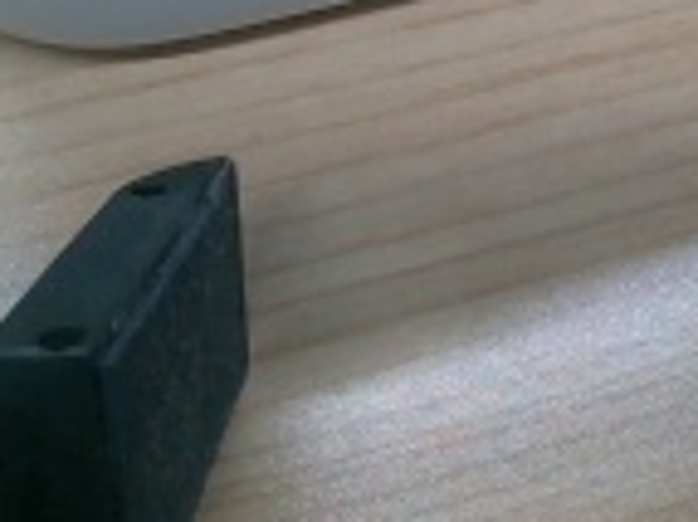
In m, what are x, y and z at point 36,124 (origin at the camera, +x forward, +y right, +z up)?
(0.124, -0.035, 0.016)

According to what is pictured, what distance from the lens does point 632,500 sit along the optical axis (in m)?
0.101

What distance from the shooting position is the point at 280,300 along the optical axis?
0.369 ft

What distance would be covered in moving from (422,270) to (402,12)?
0.035m

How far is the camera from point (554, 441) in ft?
0.342

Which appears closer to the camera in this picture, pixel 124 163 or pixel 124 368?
pixel 124 368

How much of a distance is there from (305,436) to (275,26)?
0.050m

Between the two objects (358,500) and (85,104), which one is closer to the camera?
(358,500)

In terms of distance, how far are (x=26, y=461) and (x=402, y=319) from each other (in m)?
0.050

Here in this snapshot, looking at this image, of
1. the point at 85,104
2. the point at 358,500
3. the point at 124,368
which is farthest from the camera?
the point at 85,104

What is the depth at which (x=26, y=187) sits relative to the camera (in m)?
0.120

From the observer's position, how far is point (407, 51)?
0.410ft

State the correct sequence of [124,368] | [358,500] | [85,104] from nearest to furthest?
[124,368]
[358,500]
[85,104]

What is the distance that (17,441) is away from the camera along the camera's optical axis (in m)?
0.068

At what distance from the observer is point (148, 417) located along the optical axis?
7.3 centimetres

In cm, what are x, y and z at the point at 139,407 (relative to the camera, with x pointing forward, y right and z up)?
(7.1, -1.3, -0.9)

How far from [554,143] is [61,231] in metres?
0.055

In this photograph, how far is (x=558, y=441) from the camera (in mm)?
104

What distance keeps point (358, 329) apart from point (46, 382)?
48 millimetres

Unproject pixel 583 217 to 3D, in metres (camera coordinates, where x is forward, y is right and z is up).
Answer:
(0.114, 0.026, 0.005)

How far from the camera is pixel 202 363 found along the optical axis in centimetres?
8.4

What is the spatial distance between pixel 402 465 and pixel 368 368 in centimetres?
1.0

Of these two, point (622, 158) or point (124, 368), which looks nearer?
point (124, 368)
